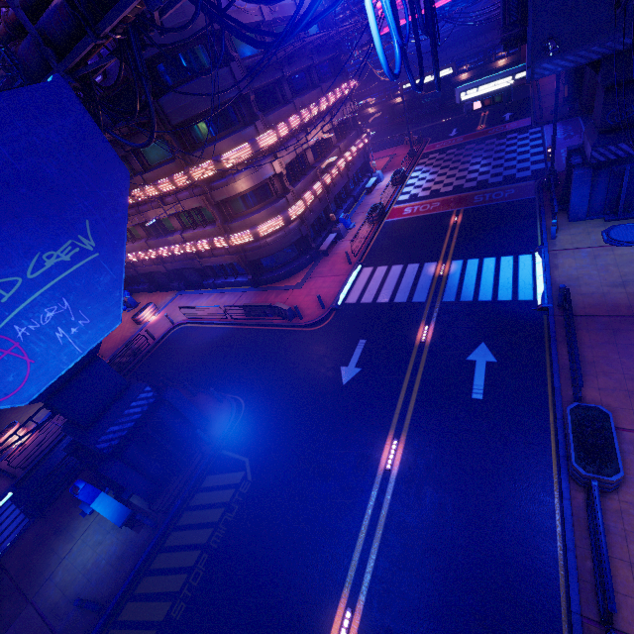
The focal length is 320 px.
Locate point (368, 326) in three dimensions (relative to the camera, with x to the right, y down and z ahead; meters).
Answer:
(2.79, 0.51, 17.31)

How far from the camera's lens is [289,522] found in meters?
11.0

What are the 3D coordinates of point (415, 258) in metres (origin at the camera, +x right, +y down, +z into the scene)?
(6.43, -3.85, 20.69)

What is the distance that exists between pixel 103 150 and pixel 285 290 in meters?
14.6

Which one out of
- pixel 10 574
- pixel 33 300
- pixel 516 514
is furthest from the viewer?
pixel 10 574

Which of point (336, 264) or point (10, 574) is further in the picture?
point (336, 264)

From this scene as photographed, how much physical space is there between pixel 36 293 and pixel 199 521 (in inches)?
387

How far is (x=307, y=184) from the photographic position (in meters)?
24.6

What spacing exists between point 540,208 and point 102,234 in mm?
23269

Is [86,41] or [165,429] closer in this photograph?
[86,41]

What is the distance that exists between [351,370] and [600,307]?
10537mm

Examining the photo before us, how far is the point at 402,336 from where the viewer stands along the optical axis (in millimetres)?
15812

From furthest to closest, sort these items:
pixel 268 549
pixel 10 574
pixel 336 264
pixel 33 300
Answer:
pixel 336 264 > pixel 10 574 > pixel 268 549 > pixel 33 300

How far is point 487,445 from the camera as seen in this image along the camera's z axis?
10.6m

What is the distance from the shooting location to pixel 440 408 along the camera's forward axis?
1220 centimetres

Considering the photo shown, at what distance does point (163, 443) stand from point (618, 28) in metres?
24.7

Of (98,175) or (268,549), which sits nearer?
(98,175)

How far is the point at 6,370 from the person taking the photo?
25.9ft

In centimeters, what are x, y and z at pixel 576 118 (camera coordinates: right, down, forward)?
(2311, -1772, 2828)

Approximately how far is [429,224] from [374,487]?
62.1 feet

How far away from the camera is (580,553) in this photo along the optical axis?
25.6 ft

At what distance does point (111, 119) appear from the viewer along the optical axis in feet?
68.1

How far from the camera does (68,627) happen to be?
35.7 ft
